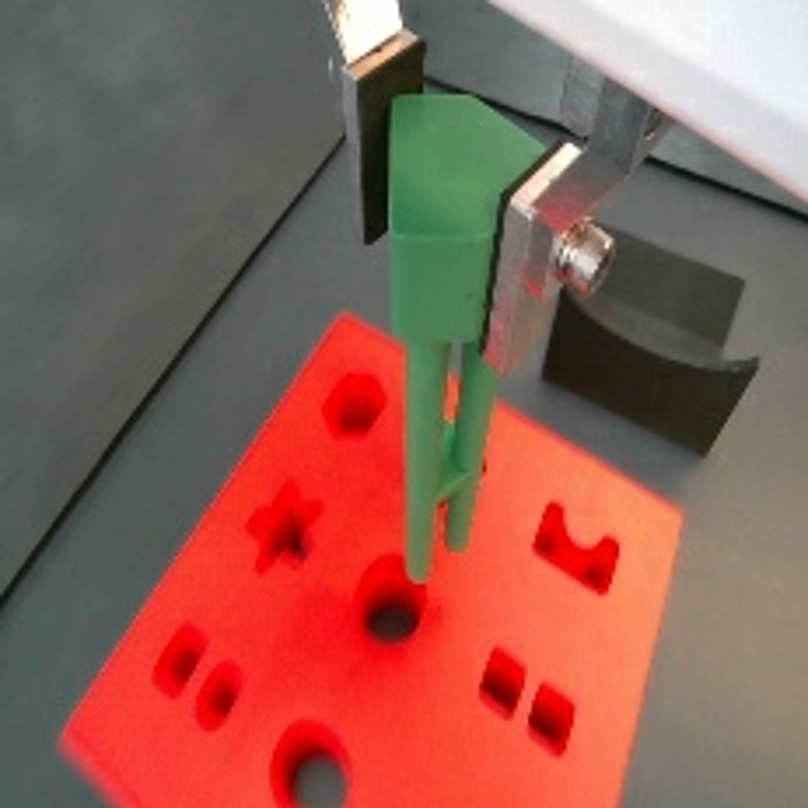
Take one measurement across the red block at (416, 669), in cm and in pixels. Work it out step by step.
Actual span ≈ 22.6 cm
Edges: (192, 538), (621, 789)
Span in pixels = √((621 − 192)² + (789 − 538)²) = 497 px
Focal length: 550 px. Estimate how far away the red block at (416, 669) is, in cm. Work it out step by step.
Distance from the camera = focal length × actual span / span in pixels = 550 × 22.6 / 497 = 25.0 cm
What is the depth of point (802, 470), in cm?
36.5
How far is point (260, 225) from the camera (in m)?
0.468
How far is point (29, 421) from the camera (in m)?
0.332
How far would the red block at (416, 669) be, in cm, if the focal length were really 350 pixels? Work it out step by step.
Distance from the camera = focal length × actual span / span in pixels = 350 × 22.6 / 497 = 15.9 cm
